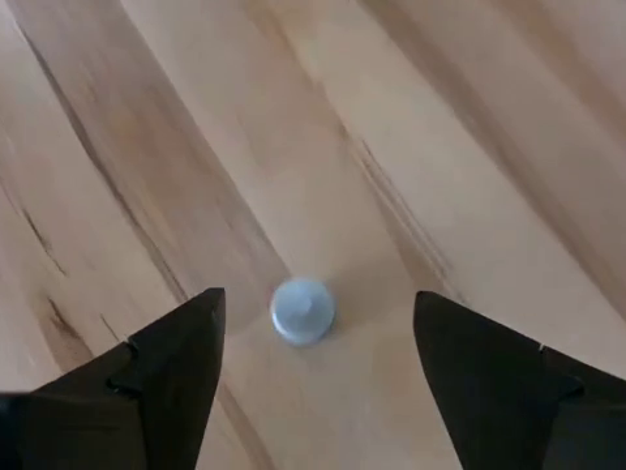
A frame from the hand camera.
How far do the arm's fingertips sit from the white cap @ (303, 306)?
0.3 inches
